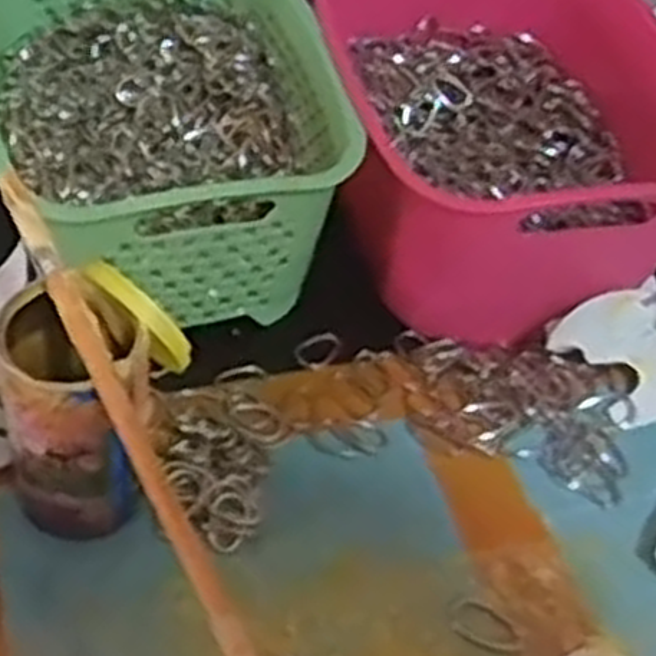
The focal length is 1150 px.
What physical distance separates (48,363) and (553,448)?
0.27m

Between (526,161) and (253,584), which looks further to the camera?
(526,161)

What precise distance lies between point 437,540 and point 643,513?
10.9 cm

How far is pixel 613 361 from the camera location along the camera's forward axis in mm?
655

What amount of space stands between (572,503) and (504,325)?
11.1cm

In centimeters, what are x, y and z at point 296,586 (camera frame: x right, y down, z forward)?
(-1.6, 12.3, 55.6)

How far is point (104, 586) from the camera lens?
21.13 inches

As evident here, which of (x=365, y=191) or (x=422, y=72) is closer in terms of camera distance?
(x=365, y=191)

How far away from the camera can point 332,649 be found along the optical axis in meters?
0.53

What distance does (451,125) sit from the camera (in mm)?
757

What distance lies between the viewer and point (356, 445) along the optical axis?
2.016 ft

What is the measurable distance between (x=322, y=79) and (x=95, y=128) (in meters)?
0.15

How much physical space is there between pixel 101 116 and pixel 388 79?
0.19 metres

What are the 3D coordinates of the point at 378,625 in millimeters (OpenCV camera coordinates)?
(22, 137, 545)

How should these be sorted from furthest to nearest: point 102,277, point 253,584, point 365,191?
point 365,191
point 253,584
point 102,277

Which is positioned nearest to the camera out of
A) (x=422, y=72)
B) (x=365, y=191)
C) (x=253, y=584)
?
(x=253, y=584)

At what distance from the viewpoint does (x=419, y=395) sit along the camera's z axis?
0.64m

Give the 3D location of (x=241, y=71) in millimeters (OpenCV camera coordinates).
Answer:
(-54, -163, 717)

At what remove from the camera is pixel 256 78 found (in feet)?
2.33

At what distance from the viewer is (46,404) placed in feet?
1.53

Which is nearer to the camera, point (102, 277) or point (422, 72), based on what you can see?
point (102, 277)

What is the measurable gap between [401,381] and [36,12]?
13.46 inches

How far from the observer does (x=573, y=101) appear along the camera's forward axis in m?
0.76
